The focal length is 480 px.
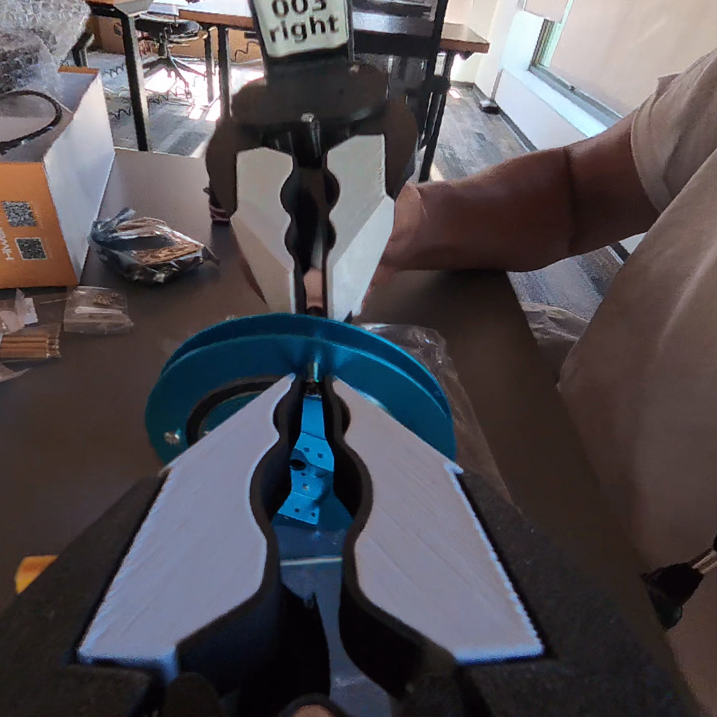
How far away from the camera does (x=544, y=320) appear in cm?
51.2

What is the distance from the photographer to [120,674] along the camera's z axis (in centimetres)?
5.3

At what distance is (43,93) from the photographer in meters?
0.450

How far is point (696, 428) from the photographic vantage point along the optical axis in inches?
10.68

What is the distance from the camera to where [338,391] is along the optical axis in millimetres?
124

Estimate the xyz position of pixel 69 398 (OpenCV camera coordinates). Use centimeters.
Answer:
(-17.2, 2.4, 26.9)

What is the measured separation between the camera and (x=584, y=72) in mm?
3548

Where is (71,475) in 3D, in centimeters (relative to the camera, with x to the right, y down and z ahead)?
(-14.7, 6.0, 22.6)

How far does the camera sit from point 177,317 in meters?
0.349

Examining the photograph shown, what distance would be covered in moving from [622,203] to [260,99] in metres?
0.316

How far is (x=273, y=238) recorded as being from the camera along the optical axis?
0.598 ft

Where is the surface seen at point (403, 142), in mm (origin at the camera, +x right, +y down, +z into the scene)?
(17, -86, 214)

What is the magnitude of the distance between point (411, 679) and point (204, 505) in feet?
0.146

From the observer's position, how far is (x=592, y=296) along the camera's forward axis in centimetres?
224.6
